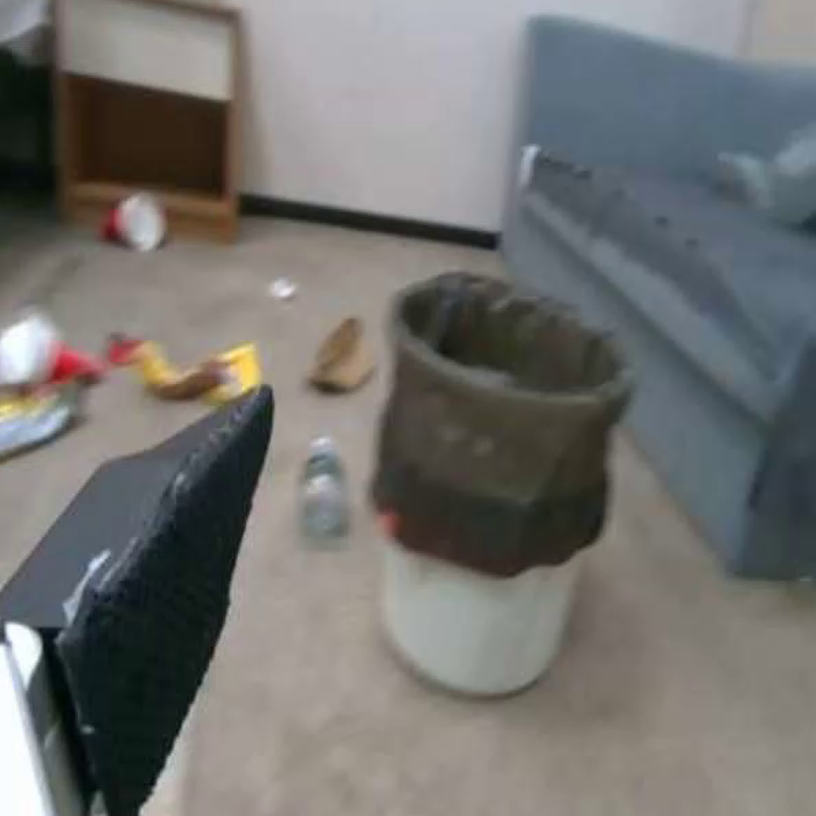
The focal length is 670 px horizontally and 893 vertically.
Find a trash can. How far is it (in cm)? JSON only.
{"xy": [510, 392], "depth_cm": 52.6}
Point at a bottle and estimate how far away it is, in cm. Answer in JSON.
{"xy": [323, 492], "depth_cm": 78.6}
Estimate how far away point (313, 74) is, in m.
1.804
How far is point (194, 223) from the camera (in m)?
1.606
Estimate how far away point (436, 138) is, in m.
1.938
